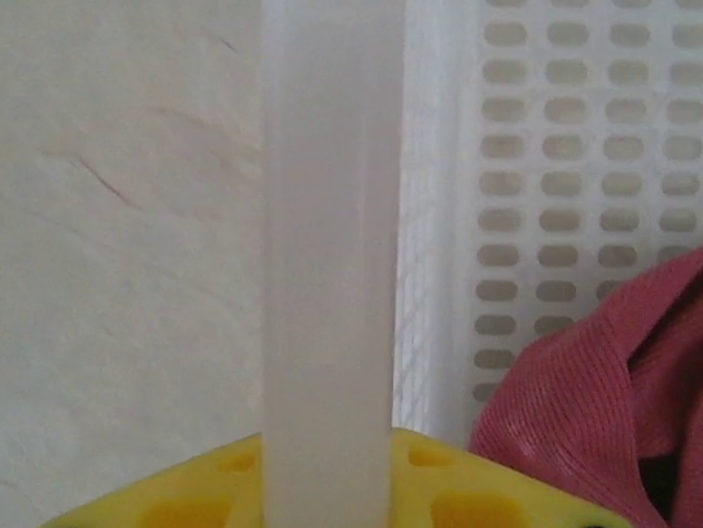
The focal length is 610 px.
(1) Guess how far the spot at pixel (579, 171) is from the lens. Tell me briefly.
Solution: Maybe 163 millimetres.
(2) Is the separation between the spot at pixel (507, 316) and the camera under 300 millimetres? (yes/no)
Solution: yes
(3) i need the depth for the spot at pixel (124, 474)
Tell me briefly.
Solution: 205 millimetres from the camera.
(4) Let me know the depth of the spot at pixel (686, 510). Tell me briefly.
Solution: 143 millimetres from the camera.
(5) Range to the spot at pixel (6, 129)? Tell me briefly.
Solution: About 186 millimetres from the camera.
